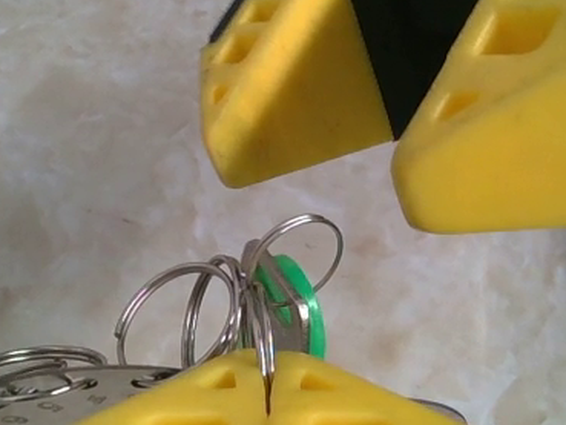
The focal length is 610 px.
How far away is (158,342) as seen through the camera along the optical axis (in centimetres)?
32.7

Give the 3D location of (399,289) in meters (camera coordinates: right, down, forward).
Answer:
(0.071, 0.046, 0.377)

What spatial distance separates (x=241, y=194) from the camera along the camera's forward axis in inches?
15.74

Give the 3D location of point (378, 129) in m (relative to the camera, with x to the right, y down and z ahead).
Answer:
(0.026, -0.023, 0.164)

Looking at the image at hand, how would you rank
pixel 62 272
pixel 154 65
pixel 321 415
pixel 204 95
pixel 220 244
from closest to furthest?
pixel 321 415, pixel 204 95, pixel 62 272, pixel 220 244, pixel 154 65

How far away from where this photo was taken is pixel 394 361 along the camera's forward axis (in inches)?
13.65

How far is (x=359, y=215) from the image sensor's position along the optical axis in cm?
40.8

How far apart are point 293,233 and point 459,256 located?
0.111 metres

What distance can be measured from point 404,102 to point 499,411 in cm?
23.4

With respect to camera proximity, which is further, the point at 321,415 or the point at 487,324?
the point at 487,324

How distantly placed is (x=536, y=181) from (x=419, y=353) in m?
0.279

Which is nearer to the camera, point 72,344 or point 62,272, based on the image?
point 72,344

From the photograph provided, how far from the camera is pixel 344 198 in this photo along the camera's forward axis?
0.415 meters

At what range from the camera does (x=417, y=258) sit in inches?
15.54

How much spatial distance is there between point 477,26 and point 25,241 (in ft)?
1.035

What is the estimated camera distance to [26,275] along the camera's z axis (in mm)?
335

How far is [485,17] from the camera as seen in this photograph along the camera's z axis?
94 millimetres

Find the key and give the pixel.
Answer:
(298, 327)
